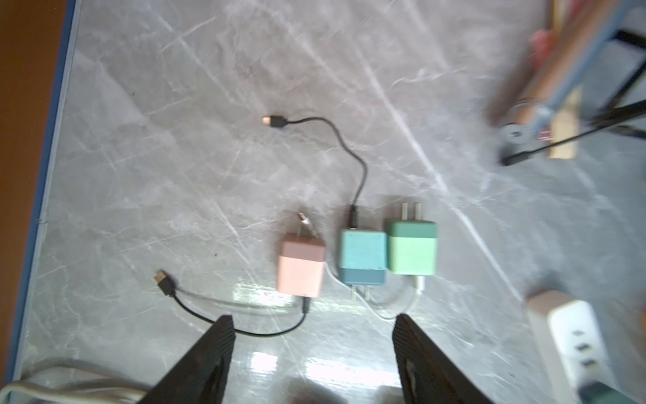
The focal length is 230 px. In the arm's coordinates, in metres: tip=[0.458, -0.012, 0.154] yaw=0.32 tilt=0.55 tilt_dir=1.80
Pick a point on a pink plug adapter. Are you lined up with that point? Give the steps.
Pink plug adapter: at (301, 258)
Where the gripper would land: (309, 270)
Gap right in the picture ≈ -0.006 m
Gap up in the picture ≈ 0.009 m
Picture right, in the arm's axes = (cos(yaw), sin(yaw)) = (cos(0.32), sin(0.32)) = (0.949, 0.315)
Picture up, in the arm's axes = (-sin(yaw), cos(yaw)) = (-0.315, 0.949)
Move = gap right · picture right + gap up · picture up = -0.006 · (0.949, 0.315) + 0.009 · (-0.315, 0.949) = (-0.009, 0.007) m
Goal = tip + move = (0.458, -0.012) + (-0.009, 0.007) = (0.449, -0.005) m
Distance to move = √((-0.009)² + 0.007²) = 0.011 m
Lined up (within 0.02 m)? 0.011 < 0.02, so yes
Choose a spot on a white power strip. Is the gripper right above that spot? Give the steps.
White power strip: at (562, 316)
Where the gripper would land: (309, 270)
Gap right in the picture ≈ 0.231 m
Gap up in the picture ≈ -0.042 m
Picture right, in the arm's axes = (cos(yaw), sin(yaw)) = (cos(0.32), sin(0.32)) = (0.949, 0.315)
Picture up, in the arm's axes = (-sin(yaw), cos(yaw)) = (-0.315, 0.949)
Move = gap right · picture right + gap up · picture up = 0.231 · (0.949, 0.315) + (-0.042) · (-0.315, 0.949) = (0.232, 0.033) m
Goal = tip + move = (0.458, -0.012) + (0.232, 0.033) = (0.690, 0.021) m
Distance to move = √(0.232² + 0.033²) = 0.234 m
Lined up (within 0.02 m)? 0.234 ≥ 0.02, so no
